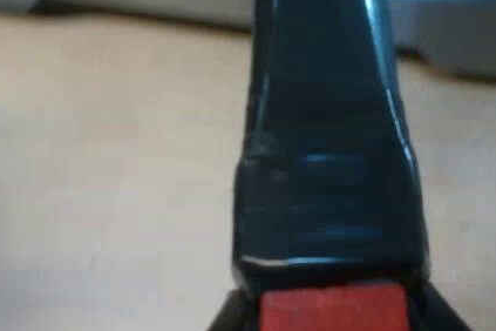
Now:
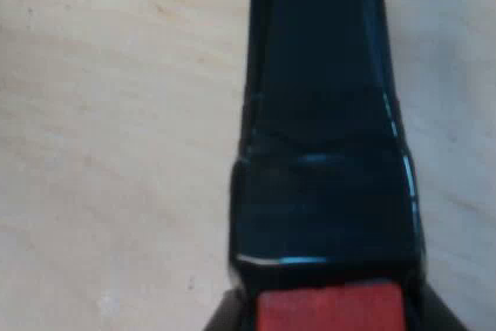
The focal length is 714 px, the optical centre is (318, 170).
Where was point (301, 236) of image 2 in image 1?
moved
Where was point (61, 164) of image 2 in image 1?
out of view
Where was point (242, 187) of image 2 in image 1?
on the gripper
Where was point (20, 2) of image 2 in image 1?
[43, 290]
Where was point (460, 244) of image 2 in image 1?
out of view
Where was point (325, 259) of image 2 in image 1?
moved
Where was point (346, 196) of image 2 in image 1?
moved
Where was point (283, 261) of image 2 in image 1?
moved
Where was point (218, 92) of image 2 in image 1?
out of view
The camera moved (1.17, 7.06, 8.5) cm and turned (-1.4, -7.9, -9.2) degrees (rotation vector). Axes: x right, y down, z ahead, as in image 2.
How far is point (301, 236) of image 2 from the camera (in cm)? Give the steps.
Match in image 1: it moved, so can't triangulate
Depth ≈ 9.1 cm
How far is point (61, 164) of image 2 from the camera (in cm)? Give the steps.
Match in image 1: out of view, so can't triangulate
Depth ≈ 18.0 cm
